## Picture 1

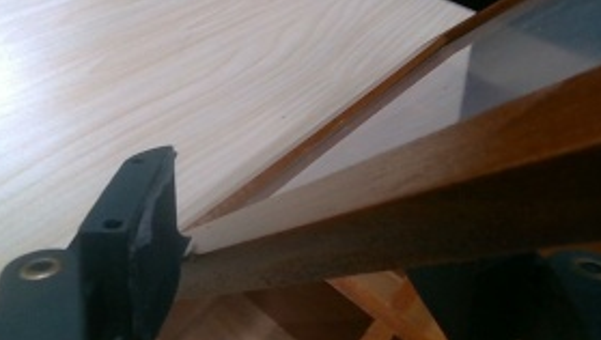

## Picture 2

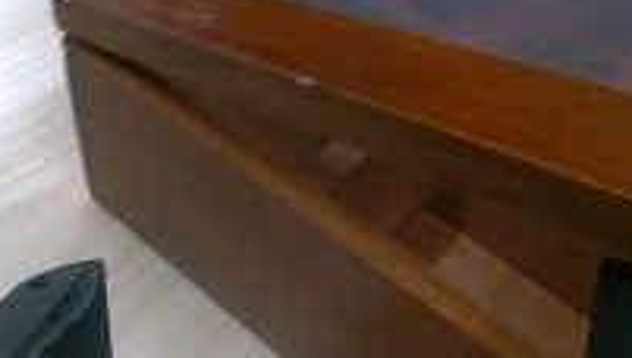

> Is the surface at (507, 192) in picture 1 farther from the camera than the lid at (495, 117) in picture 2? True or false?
False
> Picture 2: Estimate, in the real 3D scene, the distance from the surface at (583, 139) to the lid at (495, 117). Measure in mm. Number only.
11
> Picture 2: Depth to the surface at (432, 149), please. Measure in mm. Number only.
93
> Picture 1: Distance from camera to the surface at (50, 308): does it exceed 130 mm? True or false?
False
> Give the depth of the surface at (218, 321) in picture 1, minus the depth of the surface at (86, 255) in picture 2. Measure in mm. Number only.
29
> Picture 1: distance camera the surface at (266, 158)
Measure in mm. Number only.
288
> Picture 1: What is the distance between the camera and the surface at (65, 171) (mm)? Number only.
243
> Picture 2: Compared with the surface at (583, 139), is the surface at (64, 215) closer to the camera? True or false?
False
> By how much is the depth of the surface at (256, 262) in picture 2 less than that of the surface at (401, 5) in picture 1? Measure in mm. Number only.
360
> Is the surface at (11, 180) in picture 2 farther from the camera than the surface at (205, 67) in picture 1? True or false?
False
